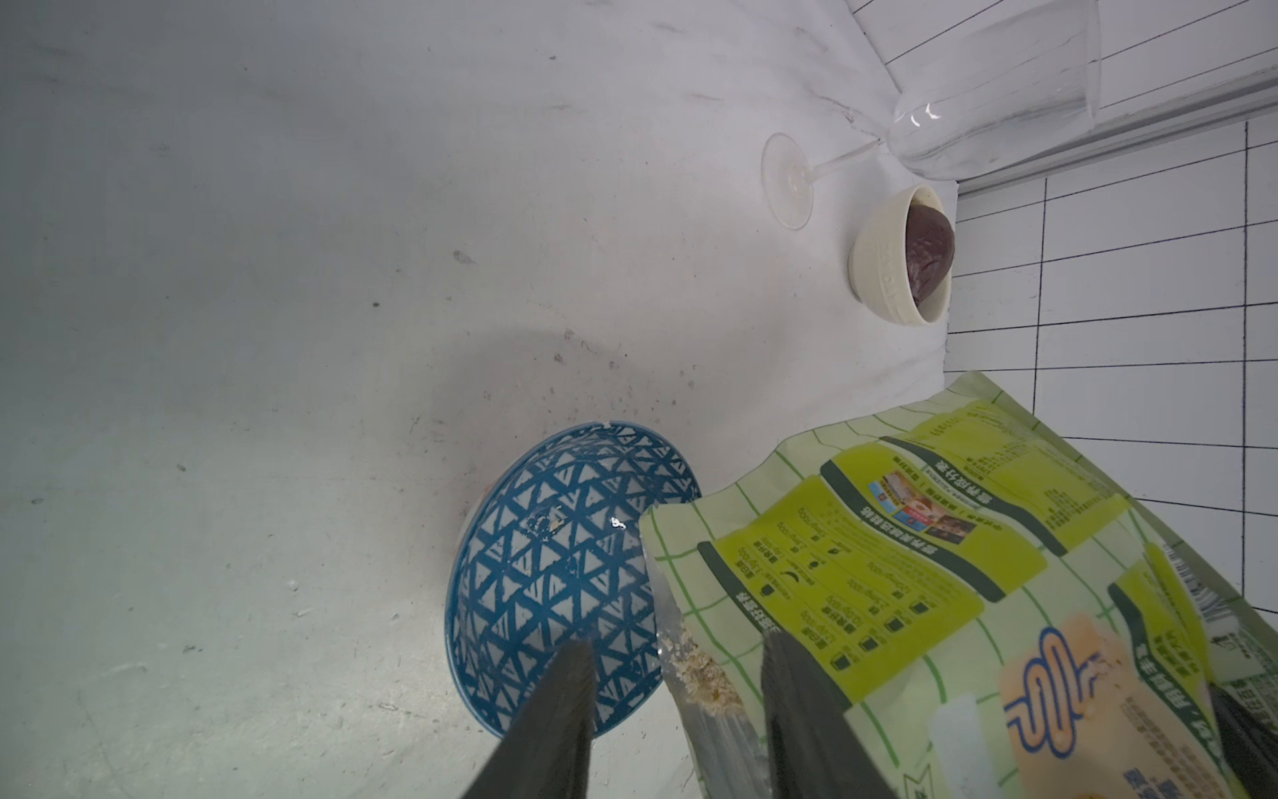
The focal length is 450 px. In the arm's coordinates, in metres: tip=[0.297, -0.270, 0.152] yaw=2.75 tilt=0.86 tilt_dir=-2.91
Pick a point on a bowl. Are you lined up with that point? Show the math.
Bowl: pixel (876, 259)
Going straight down, the gripper lands at: (440, 523)
Gap right in the image ≈ 0.327 m
Gap up in the image ≈ 0.156 m
Image right, in the arm's axes = (cos(yaw), sin(yaw)) = (cos(2.75), sin(2.75)) = (-0.924, 0.382)
Image up, in the arm's axes = (-sin(yaw), cos(yaw)) = (-0.382, -0.924)
Move = gap right × image right + gap up × image up = 0.327 × (-0.924, 0.382) + 0.156 × (-0.382, -0.924) = (-0.362, -0.019) m
New position = tip + move = (0.297, -0.270) + (-0.362, -0.019) = (-0.065, -0.289) m
Length of the move = √((-0.362)² + (-0.019)²) = 0.362 m
Lined up (within 0.02 m)? 0.362 ≥ 0.02, so no
